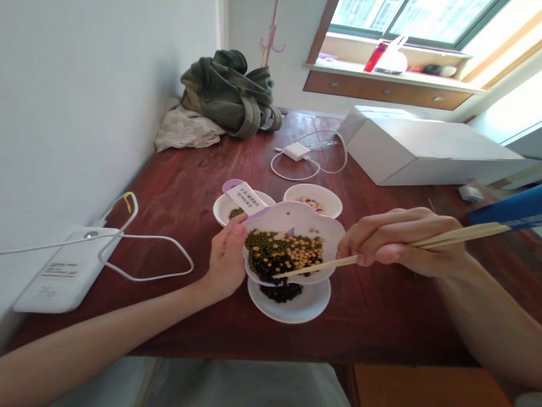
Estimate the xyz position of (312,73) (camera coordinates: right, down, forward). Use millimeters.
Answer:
(335, -1401, 1458)

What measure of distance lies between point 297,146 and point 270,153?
82 millimetres

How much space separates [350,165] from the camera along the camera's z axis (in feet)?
1.885

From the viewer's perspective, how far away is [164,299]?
8.37 inches

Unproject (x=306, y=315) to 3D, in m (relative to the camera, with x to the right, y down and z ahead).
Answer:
(0.044, 0.190, 0.238)

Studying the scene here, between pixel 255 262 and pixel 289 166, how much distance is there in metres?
0.377

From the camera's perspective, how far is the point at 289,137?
0.623 metres

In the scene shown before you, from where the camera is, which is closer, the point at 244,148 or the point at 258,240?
the point at 258,240

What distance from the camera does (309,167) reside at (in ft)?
1.746

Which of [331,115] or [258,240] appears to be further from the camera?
[331,115]

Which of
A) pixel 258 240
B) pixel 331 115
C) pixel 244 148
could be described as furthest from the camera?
pixel 331 115

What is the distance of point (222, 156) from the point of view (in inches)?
19.26

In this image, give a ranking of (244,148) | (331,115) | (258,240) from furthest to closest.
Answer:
1. (331,115)
2. (244,148)
3. (258,240)

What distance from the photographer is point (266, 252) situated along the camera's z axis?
10.08 inches

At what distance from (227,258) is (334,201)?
0.272 meters

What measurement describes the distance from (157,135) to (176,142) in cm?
6.3

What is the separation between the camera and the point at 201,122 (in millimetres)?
476

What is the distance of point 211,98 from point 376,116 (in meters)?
0.497

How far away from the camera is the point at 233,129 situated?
0.538 meters

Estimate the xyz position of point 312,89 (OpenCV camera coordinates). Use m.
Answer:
(0.345, -1.272, 1.505)

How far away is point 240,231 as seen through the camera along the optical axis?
0.208 m

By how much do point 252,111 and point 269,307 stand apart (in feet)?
1.942
